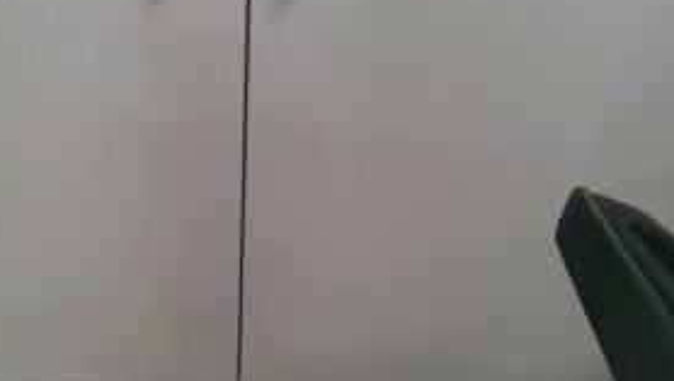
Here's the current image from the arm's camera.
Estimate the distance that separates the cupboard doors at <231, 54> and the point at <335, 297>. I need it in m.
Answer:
0.239
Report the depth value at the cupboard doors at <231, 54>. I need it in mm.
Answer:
507
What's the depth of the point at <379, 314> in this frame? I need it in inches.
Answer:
26.5
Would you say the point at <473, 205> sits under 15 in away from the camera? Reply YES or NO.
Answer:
NO
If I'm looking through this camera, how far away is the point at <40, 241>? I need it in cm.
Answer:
59.6
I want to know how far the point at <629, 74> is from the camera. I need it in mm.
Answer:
541
